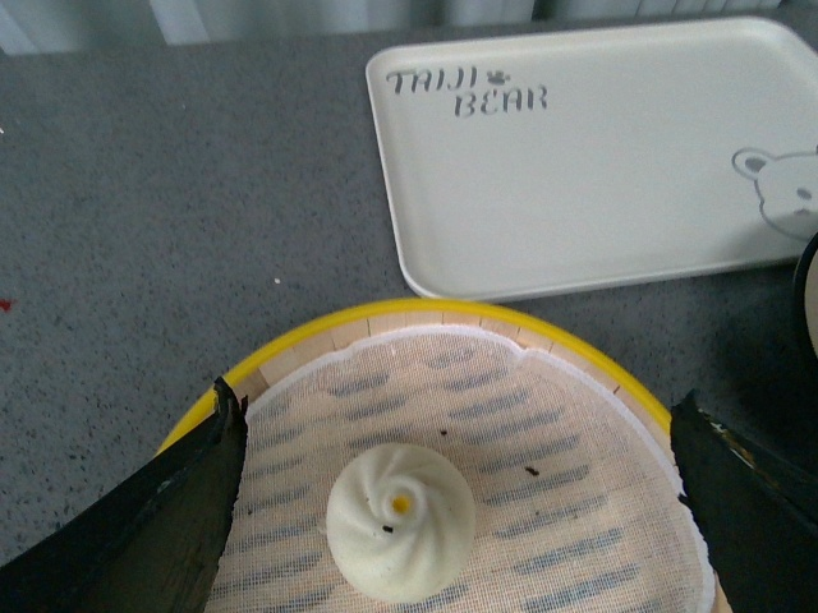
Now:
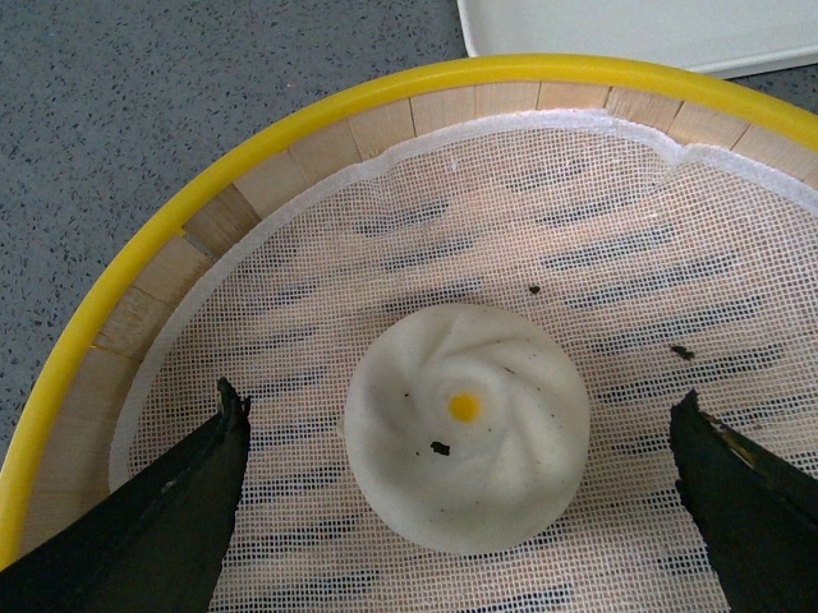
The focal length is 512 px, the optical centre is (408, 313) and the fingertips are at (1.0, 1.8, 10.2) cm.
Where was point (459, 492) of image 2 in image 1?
[398, 556]
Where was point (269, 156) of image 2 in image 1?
[281, 351]
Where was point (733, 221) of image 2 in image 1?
[557, 391]
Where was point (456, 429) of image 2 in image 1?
[396, 518]
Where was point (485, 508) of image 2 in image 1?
[413, 566]
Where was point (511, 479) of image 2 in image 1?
[428, 548]
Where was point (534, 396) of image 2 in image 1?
[440, 499]
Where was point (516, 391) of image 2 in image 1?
[430, 495]
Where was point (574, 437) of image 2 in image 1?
[464, 523]
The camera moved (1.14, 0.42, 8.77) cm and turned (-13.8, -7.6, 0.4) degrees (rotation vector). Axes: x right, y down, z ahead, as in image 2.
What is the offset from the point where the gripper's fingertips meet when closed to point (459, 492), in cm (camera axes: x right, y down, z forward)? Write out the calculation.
Same point in image 1: (398, 556)
Lens distortion: small
Corrected for the turn = (398, 556) rotated by (13.8, 7.6, -0.4) degrees = (466, 419)
Disparity in y = 419 - 492 = -73 px
Pixels from centre = 419 - 313 = 106 px
Depth = (focal length · move down - pixels from centre · move ahead) / disparity = (512 · 0.42 - 106 · 8.77) / (-73) = (215.04 - 929.62) / (-73) = -714.58 / (-73) = 9.8 cm
Right of the camera = (x - centre x) · depth / focal length = (459 - 408) · 9.8 / 512 = 1.0 cm
Down from the camera = (y - centre y) · depth / focal length = (492 - 313) · 9.8 / 512 = 3.4 cm
From the fingertips = (right, down, depth) - fingertips = (1.0, 3.4, 9.8) - (1.0, 1.8, 10.2) = (0.0, 1.6, -0.4) cm
Between the fingers? maybe
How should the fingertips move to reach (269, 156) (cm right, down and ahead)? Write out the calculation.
Same point in image 1: (281, 351)
Lens distortion: small
Corrected for the turn = (281, 351) rotated by (13.8, 7.6, -0.4) degrees = (350, 228)
Disparity in x = 350 - 269 = 81 px
Pixels from centre = 350 - 408 = -58 px
Depth = (focal length · move right - pixels from centre · move ahead) / disparity = (512 · 1.14 - (-58) · 8.77) / 81 = (583.68 - (-508.66)) / 81 = 1092.34 / 81 = 13.5 cm
Right of the camera = (x - centre x) · depth / focal length = (269 - 408) · 13.5 / 512 = -3.7 cm
Down from the camera = (y - centre y) · depth / focal length = (156 - 313) · 13.5 / 512 = -4.1 cm
From the fingertips = (right, down, depth) - fingertips = (-3.7, -4.1, 13.5) - (1.0, 1.8, 10.2) = (-4.7, -5.9, 3.3) cm
Between the fingers? no
